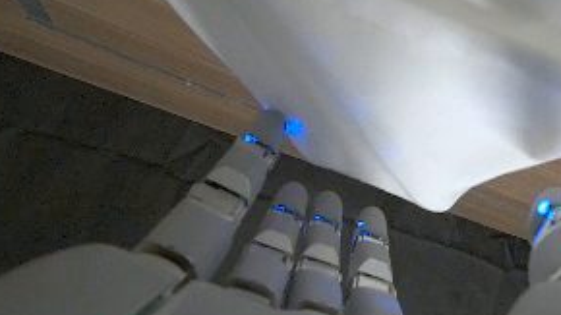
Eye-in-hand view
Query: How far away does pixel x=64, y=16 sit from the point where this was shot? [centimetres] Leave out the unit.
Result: 39.4
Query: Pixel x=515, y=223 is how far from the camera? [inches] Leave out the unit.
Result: 27.0
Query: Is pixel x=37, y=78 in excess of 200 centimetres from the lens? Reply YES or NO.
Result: NO
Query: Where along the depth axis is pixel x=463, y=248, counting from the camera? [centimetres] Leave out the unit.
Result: 93.9
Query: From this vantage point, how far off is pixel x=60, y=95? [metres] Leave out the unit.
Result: 0.759
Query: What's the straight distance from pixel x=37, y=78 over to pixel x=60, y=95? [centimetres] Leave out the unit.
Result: 3.3
